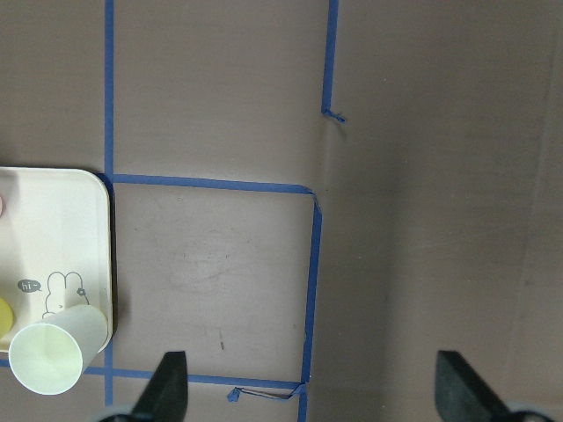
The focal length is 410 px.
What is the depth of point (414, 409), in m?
0.495
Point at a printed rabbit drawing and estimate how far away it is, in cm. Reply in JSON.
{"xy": [59, 283], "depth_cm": 48.6}
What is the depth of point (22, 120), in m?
0.460
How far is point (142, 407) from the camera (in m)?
0.111
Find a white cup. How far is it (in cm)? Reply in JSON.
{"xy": [51, 351], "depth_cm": 46.4}
